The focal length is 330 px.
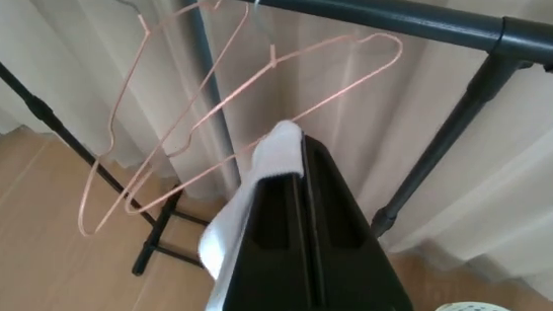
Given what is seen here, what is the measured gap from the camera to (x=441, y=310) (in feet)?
2.97

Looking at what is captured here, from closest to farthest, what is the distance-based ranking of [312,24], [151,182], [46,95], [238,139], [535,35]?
[535,35], [312,24], [238,139], [46,95], [151,182]

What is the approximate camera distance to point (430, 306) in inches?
48.53

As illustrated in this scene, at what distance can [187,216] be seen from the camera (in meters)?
1.42

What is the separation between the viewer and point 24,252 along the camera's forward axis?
1.35m

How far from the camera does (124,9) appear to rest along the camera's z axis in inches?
24.96

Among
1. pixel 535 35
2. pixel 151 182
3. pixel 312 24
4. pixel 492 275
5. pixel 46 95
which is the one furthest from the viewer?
pixel 151 182

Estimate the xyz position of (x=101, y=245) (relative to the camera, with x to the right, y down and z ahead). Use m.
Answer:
(-0.737, 0.382, 1.368)

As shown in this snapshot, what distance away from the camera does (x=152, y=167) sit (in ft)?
4.70

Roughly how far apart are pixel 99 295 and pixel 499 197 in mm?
1398

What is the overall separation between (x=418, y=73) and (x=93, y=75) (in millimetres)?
826

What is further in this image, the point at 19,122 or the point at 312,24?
the point at 19,122

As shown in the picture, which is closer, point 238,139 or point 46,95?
point 238,139

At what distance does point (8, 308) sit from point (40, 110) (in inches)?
40.59

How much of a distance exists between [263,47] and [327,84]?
0.468 ft

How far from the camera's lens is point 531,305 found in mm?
1225

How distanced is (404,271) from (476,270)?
26.6 cm

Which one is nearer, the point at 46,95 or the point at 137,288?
the point at 46,95

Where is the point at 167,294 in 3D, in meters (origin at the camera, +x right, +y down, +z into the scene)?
(-0.424, 0.543, 1.268)

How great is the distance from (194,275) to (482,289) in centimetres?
112.2

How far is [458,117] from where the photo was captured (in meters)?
0.29

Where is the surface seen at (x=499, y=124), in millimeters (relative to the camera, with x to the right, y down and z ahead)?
(388, -54, 571)

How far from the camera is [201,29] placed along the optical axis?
60.7 centimetres
